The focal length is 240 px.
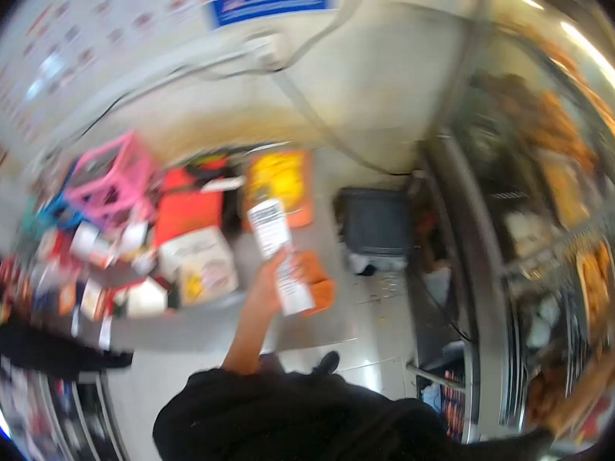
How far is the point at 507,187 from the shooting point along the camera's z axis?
0.473 meters

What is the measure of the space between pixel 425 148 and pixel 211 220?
794 mm

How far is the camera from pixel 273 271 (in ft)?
1.206

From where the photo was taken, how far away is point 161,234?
2.215 feet

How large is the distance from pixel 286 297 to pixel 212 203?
46.7cm

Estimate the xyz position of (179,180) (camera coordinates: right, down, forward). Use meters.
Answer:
(-0.447, -0.174, 0.728)

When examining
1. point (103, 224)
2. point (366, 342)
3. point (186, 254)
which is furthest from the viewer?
point (366, 342)

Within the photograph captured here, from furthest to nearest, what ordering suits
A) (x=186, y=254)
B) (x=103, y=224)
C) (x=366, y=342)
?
(x=366, y=342)
(x=103, y=224)
(x=186, y=254)

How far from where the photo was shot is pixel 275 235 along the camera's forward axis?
38.8cm

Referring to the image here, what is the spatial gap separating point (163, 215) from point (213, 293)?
0.319 meters

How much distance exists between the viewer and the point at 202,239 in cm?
59.5

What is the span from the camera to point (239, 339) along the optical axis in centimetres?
34.6

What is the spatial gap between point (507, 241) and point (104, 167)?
4.037 ft

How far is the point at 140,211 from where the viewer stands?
69.9cm

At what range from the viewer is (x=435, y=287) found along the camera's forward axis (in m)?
1.119

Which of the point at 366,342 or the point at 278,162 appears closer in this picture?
the point at 278,162

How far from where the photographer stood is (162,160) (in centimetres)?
72.2

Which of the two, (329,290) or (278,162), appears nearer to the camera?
(329,290)

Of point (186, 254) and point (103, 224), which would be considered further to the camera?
point (103, 224)

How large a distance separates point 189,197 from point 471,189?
889 millimetres

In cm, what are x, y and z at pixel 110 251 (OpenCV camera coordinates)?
(-75.4, 8.5, 67.0)

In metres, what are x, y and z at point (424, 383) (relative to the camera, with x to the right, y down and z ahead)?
(0.628, 0.827, 0.958)

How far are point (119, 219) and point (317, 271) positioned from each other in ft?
2.526
